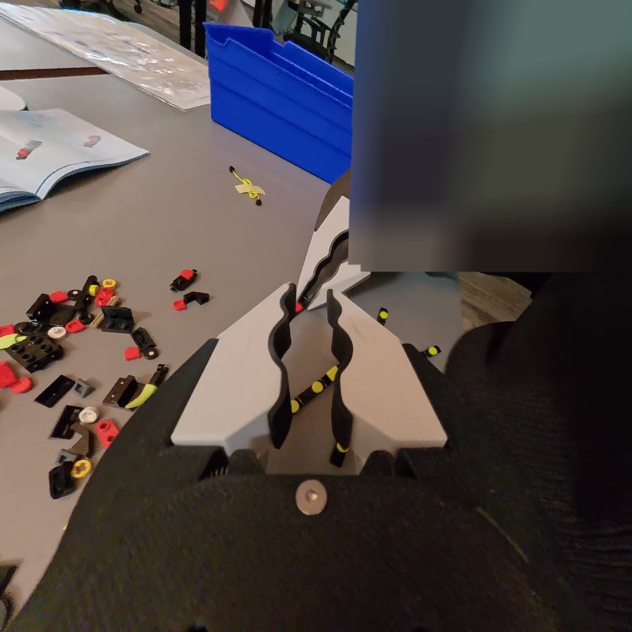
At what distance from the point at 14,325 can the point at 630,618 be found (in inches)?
13.88

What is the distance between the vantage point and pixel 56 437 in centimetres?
13.2

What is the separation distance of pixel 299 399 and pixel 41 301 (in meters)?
0.169

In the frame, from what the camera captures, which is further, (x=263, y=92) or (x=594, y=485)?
(x=263, y=92)

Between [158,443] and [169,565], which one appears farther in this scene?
[158,443]

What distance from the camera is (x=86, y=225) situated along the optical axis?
0.217m

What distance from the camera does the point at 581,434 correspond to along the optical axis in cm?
17.1

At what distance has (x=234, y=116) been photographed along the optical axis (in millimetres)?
391

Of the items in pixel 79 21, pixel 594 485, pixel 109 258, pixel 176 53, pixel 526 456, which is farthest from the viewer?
pixel 176 53

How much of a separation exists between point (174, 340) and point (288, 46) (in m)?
0.568

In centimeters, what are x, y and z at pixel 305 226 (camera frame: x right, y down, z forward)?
(-1.3, -11.0, 32.8)

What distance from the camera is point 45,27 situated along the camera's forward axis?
387 mm

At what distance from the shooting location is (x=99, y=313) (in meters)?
0.178

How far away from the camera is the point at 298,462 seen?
0.168 meters

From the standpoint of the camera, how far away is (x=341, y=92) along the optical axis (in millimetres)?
490

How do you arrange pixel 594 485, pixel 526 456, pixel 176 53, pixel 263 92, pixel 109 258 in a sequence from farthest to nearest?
pixel 176 53
pixel 263 92
pixel 109 258
pixel 526 456
pixel 594 485

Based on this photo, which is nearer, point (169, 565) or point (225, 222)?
point (169, 565)

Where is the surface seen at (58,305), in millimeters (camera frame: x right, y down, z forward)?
(-165, -7, 171)

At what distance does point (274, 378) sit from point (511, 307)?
2361 mm

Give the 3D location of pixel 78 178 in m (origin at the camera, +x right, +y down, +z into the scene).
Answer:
(-0.217, -0.125, 0.243)

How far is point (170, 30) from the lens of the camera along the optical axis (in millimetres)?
2821

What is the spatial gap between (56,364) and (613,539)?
31.6 cm

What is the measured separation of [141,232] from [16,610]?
0.754 feet
